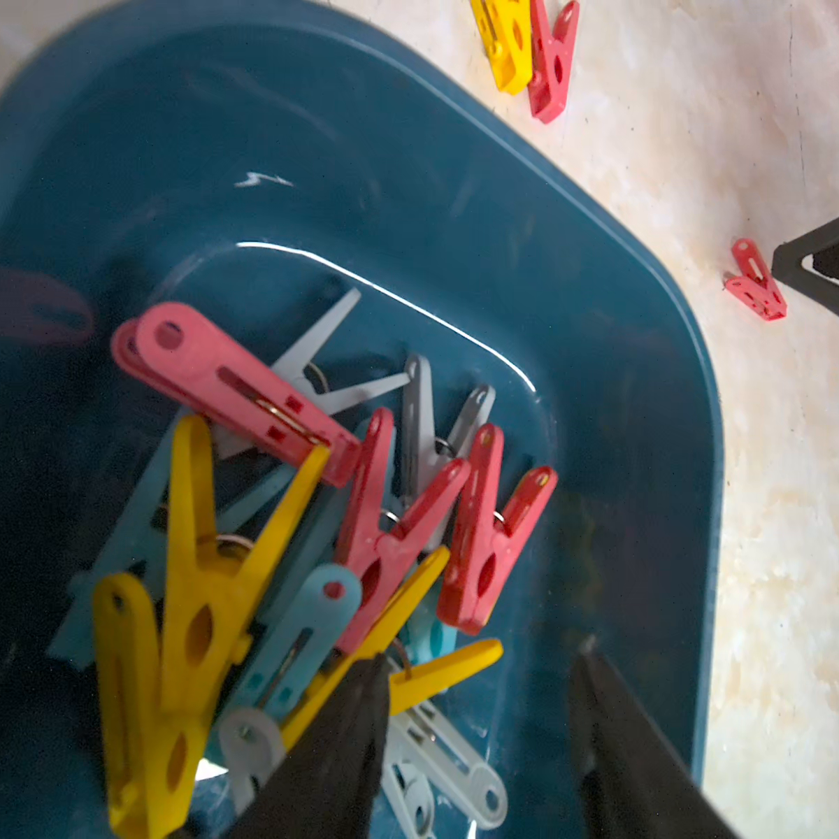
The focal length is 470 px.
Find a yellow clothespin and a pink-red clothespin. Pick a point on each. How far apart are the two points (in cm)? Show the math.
Yellow clothespin: at (513, 33), depth ~ 18.2 cm
Pink-red clothespin: at (751, 287), depth ~ 27.8 cm
Gap across the image ~ 16.2 cm
Depth gap = 27.8 - 18.2 = 9.6 cm
Distance = sqrt(gap across the image**2 + depth gap**2) = sqrt(16.2**2 + 9.6**2) = 18.8 cm
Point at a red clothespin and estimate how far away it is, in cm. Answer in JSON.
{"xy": [485, 546], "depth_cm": 13.6}
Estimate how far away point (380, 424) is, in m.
0.122
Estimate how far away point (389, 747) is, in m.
0.126
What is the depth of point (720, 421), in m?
0.140
